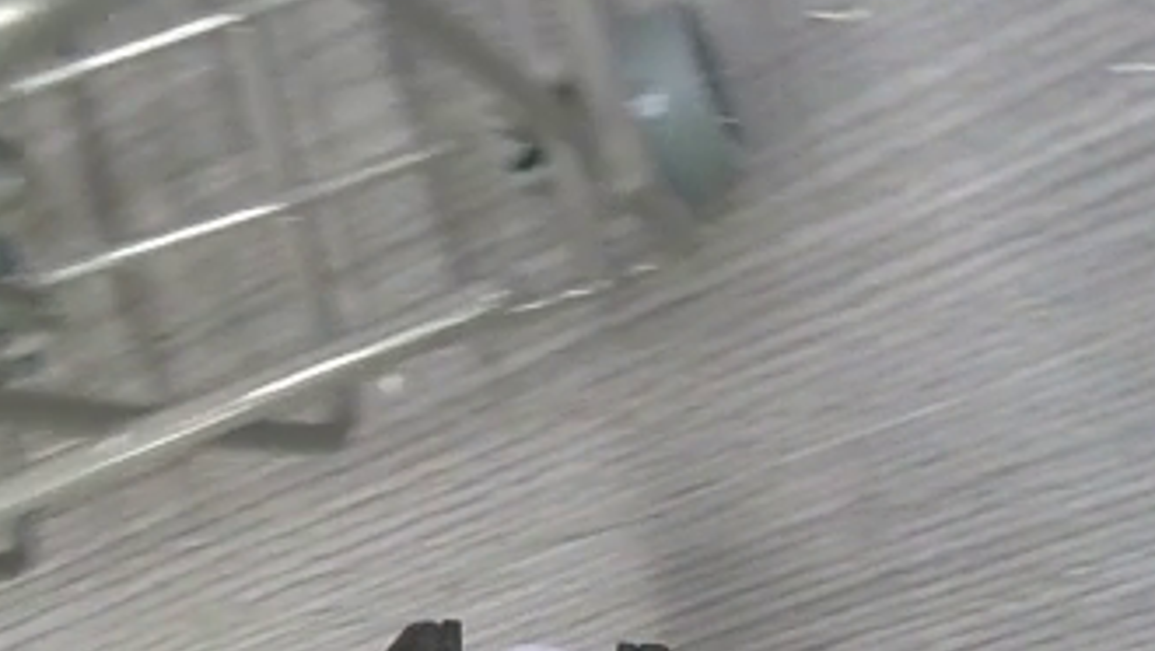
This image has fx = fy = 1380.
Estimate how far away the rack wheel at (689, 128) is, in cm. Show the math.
Actual size ~ 2.8 cm
Edges: (649, 13), (716, 205)
Size in the image = sqrt((716 - 649)**2 + (205 - 13)**2) = 203 px
Depth = focal length * actual size / size in the image = 1380 * 2.8 / 203 = 19.0 cm
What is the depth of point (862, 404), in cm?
21.2
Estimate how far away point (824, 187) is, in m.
0.214
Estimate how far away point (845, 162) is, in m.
0.213
